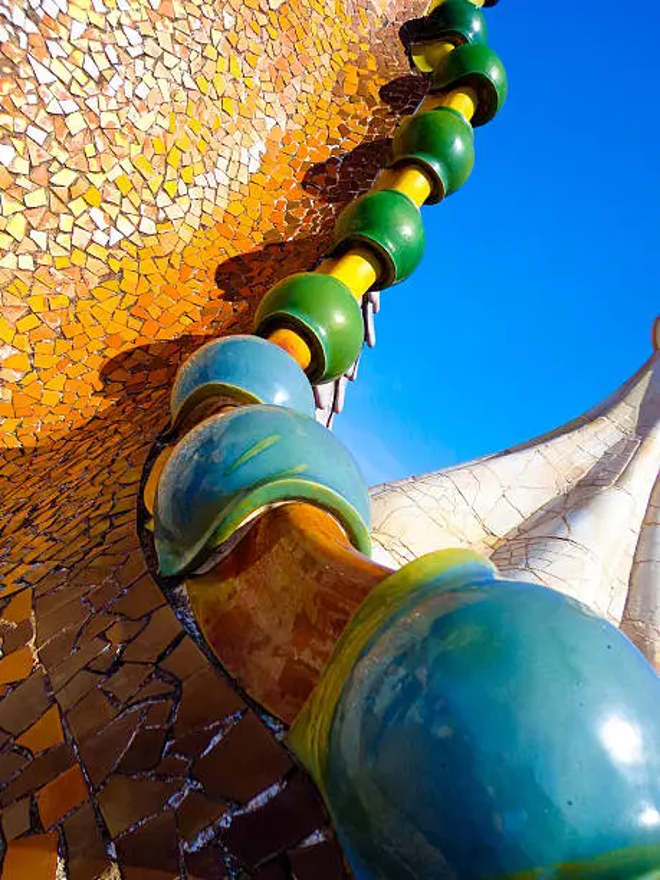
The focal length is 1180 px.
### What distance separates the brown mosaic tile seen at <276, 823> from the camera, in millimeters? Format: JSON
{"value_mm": 1043}

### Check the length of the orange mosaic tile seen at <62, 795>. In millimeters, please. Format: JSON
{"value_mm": 61}

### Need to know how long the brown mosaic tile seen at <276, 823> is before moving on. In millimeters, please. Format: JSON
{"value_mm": 88}

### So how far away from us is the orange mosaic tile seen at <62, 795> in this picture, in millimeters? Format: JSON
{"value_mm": 1116}

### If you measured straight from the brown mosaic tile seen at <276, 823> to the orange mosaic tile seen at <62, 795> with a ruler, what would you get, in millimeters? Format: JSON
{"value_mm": 218}

